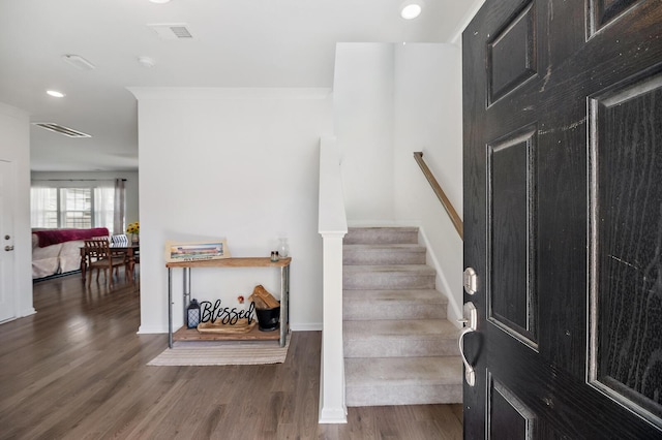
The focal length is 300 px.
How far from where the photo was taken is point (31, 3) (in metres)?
1.81

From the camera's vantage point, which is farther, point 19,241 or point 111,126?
point 111,126

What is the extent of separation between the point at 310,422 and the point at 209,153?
260cm

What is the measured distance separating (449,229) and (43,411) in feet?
9.94

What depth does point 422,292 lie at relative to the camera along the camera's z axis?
259cm

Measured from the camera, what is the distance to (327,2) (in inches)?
71.4

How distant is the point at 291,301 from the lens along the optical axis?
3.21 m

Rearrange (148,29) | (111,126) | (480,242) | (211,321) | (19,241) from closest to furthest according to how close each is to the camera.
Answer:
(480,242) → (148,29) → (211,321) → (19,241) → (111,126)

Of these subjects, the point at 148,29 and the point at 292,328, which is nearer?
the point at 148,29

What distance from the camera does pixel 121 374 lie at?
2.33 meters

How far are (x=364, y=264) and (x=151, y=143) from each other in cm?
250

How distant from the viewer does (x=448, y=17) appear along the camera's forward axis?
6.46 feet

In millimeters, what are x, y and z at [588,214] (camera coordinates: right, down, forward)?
(444, -10, 524)

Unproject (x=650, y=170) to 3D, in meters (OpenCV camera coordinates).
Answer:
(0.46, -0.07, 0.43)

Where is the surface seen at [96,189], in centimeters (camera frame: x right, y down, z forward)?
(-655, -85, 848)

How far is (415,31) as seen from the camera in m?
2.11

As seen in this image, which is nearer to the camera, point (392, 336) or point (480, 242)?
point (480, 242)

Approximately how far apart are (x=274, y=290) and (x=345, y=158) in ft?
6.92

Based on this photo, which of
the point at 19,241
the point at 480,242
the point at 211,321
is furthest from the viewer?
the point at 19,241

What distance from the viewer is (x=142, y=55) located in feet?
7.94

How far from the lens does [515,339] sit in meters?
0.70

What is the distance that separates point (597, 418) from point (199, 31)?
2670 mm

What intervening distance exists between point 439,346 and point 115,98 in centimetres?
400
